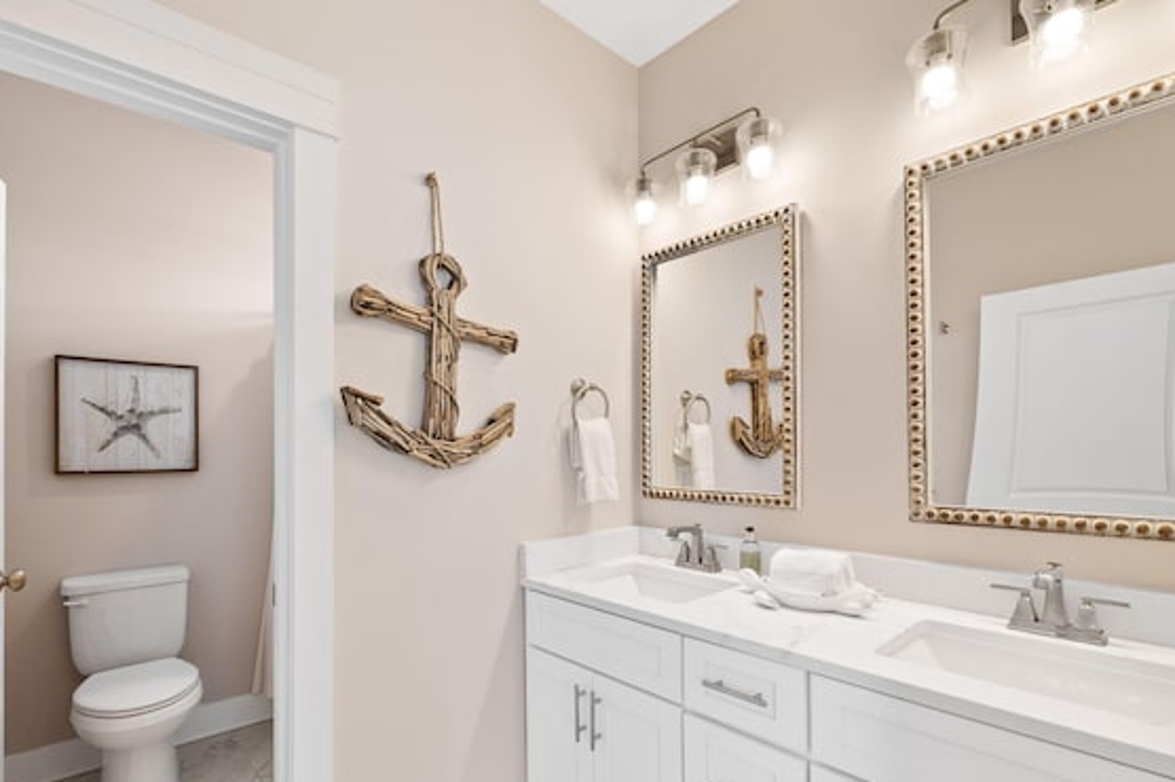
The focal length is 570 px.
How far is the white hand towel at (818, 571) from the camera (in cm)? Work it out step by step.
Opposite edges: (767, 571), (856, 578)
Physical size ≈ 22.1 cm
Apparent size = √((856 − 767)² + (578 − 571)²) = 89 px
Distance = focal length × physical size / apparent size = 570 × 22.1 / 89 = 141.5 cm
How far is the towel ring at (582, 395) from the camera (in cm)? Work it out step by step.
Opposite edges: (576, 378), (576, 421)
Physical size ≈ 14.7 cm
Apparent size = 421 − 378 = 43 px
Distance = focal length × physical size / apparent size = 570 × 14.7 / 43 = 194.9 cm
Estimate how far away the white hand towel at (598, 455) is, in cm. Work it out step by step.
Opposite edges: (594, 416), (603, 502)
Physical size ≈ 28.4 cm
Apparent size = √((603 − 594)² + (502 − 416)²) = 86 px
Distance = focal length × physical size / apparent size = 570 × 28.4 / 86 = 188.2 cm
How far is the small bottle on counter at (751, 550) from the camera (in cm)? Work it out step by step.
Opposite edges: (750, 525), (750, 570)
Physical size ≈ 13.6 cm
Apparent size = 570 − 525 = 45 px
Distance = focal length × physical size / apparent size = 570 × 13.6 / 45 = 172.3 cm
